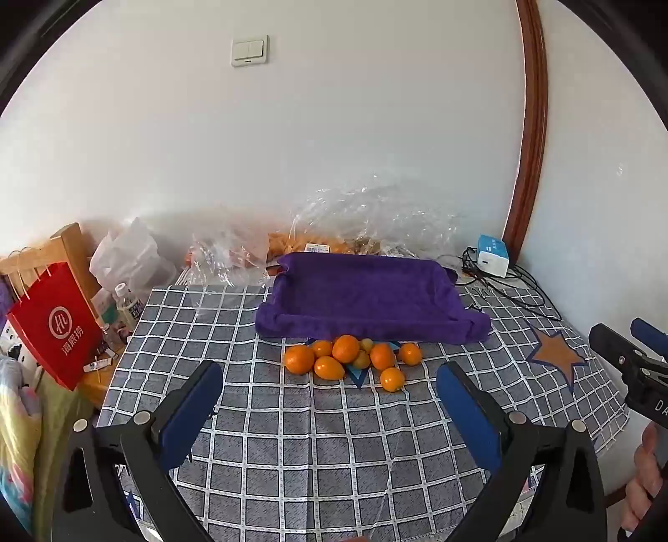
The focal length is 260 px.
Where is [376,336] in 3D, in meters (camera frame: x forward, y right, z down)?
(0.395, 0.073, 0.073)

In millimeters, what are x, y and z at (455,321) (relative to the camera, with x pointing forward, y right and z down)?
(389, 209, 53)

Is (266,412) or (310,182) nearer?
(266,412)

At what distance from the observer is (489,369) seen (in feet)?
1.139

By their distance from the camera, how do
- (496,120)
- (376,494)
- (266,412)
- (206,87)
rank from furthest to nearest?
(496,120) → (206,87) → (266,412) → (376,494)

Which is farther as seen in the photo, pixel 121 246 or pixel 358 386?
pixel 121 246

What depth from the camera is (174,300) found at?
1.447 ft

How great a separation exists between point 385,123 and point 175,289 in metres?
0.609

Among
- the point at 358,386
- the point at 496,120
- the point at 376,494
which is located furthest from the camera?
the point at 496,120

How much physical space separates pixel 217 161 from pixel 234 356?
1.564 ft

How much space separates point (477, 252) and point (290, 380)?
59.0 centimetres

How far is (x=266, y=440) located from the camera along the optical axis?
255mm

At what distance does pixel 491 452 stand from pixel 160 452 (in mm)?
100

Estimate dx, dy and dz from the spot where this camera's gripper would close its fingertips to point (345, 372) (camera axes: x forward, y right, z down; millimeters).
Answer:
(220, 23, 82)

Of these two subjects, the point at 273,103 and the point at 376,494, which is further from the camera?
the point at 273,103

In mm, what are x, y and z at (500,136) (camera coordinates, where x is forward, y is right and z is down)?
(523, 496, -448)

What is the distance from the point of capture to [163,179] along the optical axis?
0.540 m

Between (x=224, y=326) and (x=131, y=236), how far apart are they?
361mm

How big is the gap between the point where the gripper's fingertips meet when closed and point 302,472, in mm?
195

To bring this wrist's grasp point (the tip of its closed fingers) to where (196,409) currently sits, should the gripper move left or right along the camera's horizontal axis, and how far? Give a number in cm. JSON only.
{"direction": "left", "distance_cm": 4.9}

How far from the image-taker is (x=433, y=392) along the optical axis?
0.321m

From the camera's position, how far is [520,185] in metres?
0.584

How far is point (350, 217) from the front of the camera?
61.2 centimetres

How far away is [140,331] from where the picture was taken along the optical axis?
377 millimetres

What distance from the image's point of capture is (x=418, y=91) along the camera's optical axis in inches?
18.40

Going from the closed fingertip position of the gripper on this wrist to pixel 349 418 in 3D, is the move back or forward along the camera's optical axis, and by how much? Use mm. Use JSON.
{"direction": "forward", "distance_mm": 160}

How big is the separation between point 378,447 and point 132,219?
2.727 feet
